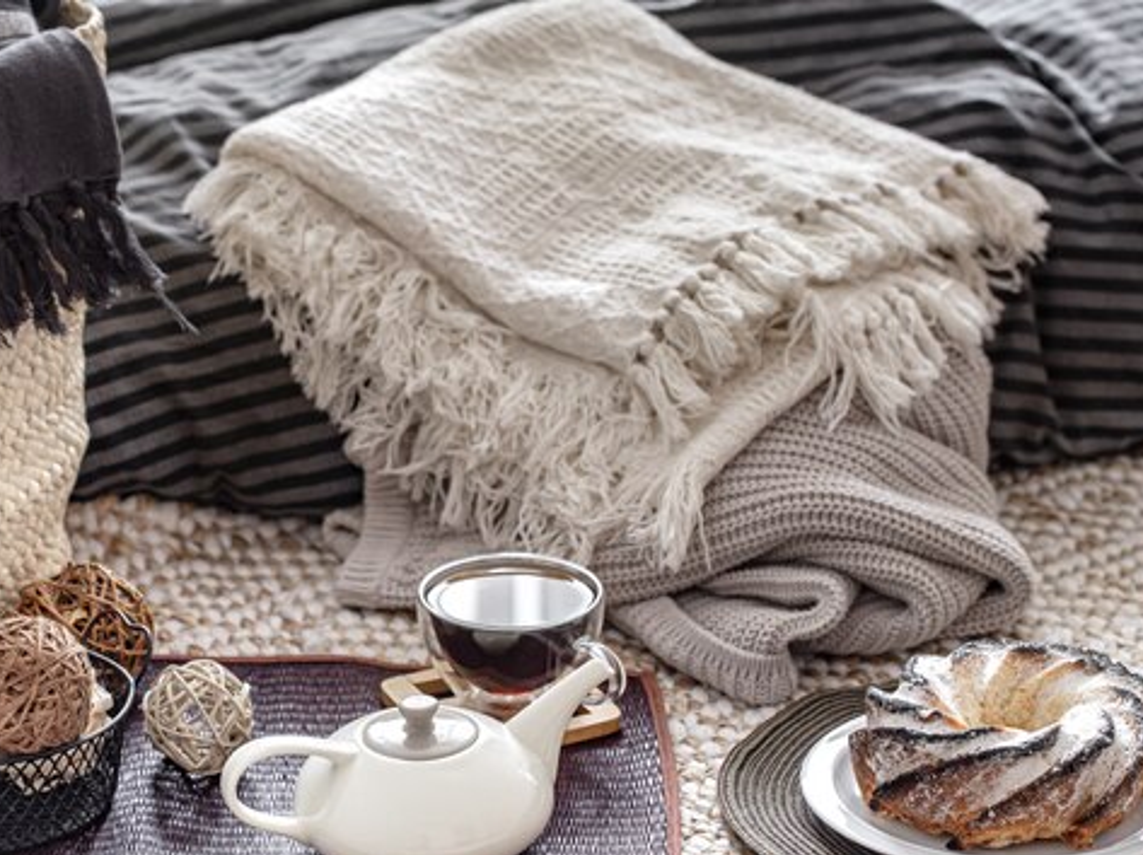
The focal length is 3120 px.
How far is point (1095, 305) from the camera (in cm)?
224.0
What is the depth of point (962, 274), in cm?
214.3
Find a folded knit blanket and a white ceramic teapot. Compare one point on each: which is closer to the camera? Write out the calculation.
Folded knit blanket: at (781, 547), depth ≈ 198.0 cm
White ceramic teapot: at (421, 783), depth ≈ 166.2 cm
Depths: 166.2 < 198.0
Closer: white ceramic teapot
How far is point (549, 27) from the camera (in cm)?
227.9
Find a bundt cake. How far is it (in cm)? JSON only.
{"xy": [1013, 745], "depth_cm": 167.3}
